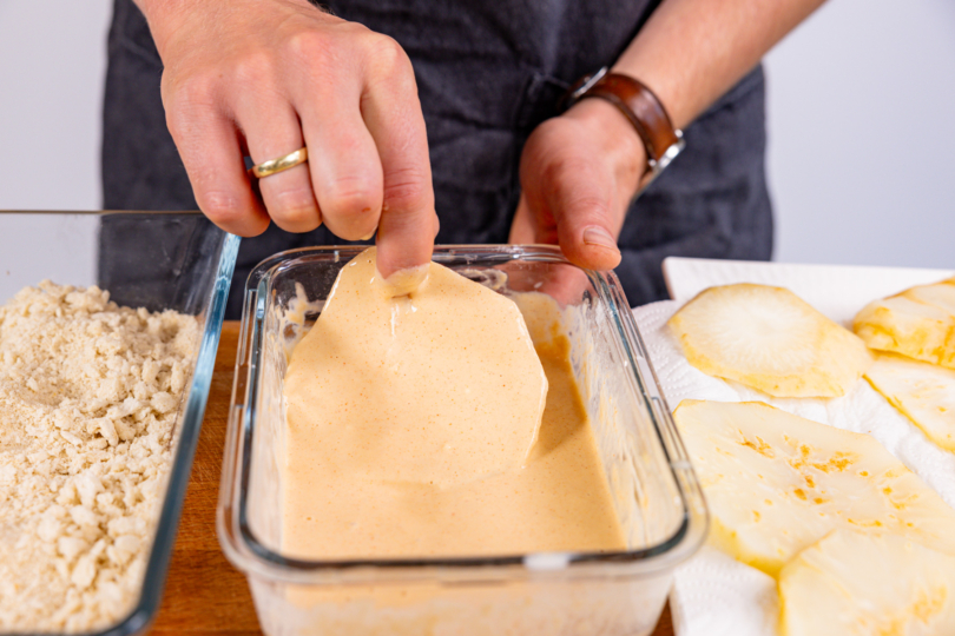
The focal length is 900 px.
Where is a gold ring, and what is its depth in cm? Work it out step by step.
Location: (281, 163)
Endpoints: (252, 173), (308, 153)
Apparent size = √((308 - 252)² + (173 - 153)²) = 59 px
Physical size ≈ 2.0 cm
Depth = focal length · physical size / apparent size = 900 · 2.0 / 59 = 30.5 cm
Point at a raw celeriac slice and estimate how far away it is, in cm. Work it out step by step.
Location: (768, 342)
Endpoints: (673, 316), (864, 370)
Apparent size = √((864 - 673)² + (370 - 316)²) = 198 px
Physical size ≈ 9.1 cm
Depth = focal length · physical size / apparent size = 900 · 9.1 / 198 = 41.4 cm
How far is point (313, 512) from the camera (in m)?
0.32
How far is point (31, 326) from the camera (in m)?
0.38
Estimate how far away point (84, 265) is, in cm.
41.8
